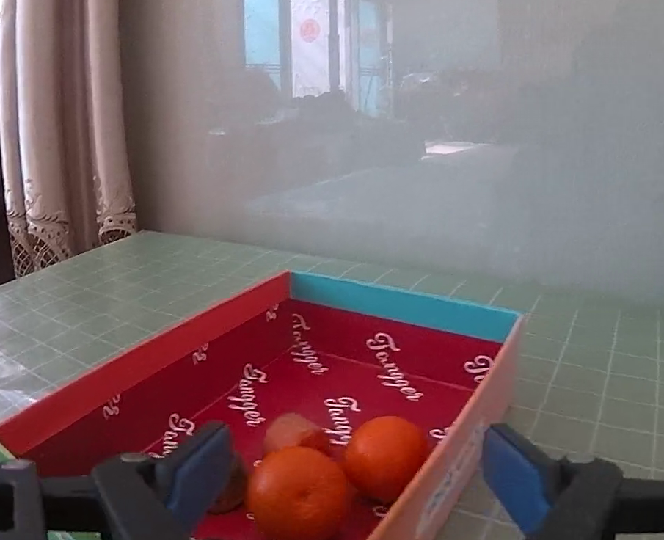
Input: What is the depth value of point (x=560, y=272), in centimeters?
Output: 48.5 cm
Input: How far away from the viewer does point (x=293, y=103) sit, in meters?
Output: 0.600 m
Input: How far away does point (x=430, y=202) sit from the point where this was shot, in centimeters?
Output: 54.2 cm
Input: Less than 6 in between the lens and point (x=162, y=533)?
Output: yes
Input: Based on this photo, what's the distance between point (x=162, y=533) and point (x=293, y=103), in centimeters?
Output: 58.0 cm
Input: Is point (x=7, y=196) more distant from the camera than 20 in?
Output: yes
